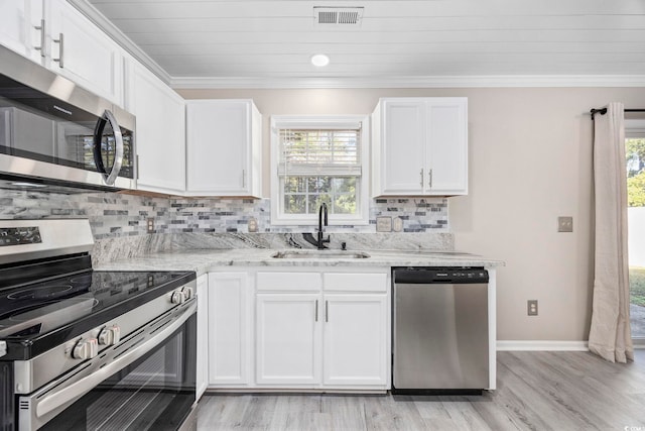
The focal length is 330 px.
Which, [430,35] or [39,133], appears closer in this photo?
[39,133]

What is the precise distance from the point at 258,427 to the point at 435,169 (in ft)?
6.84

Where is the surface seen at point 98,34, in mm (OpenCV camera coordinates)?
(-1107, -890, 1649)

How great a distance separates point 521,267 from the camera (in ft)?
9.59

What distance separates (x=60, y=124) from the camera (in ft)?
4.35

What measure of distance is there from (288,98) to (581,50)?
2277 mm

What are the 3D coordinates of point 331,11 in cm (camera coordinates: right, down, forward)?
(5, -121, 199)

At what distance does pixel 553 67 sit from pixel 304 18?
2.12 metres

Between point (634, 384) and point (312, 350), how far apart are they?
2.26 meters

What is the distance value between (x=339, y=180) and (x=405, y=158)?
700 millimetres

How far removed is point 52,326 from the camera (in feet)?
3.00

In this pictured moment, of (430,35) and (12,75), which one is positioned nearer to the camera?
(12,75)

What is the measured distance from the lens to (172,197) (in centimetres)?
282

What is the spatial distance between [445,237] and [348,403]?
1.54 m

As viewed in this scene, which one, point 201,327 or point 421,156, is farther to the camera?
point 421,156

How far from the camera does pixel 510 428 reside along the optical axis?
1.87 m

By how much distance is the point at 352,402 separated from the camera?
7.07 feet

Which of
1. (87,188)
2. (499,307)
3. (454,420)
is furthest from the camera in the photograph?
(499,307)

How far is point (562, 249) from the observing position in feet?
9.60

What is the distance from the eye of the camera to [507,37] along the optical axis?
2297 millimetres

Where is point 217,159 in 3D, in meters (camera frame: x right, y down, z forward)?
(-0.81, -0.43, 2.58)

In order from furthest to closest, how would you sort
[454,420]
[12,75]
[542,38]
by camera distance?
[542,38], [454,420], [12,75]

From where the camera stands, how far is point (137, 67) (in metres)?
1.94
